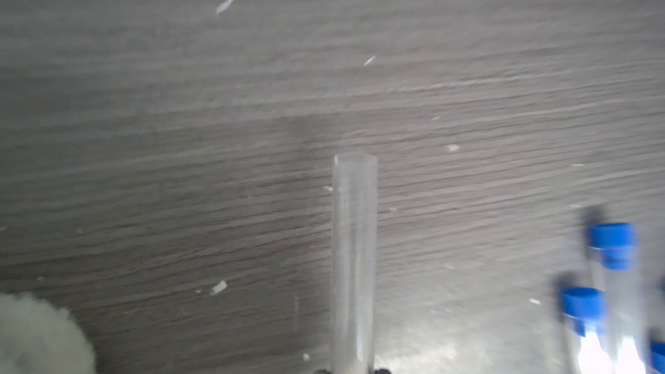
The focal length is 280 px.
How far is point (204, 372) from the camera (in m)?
0.117
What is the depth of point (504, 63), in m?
0.135
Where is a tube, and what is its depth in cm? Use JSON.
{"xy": [585, 302], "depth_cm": 13.3}
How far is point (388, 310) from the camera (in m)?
0.129
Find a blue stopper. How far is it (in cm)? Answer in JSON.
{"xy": [613, 238], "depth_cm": 13.6}
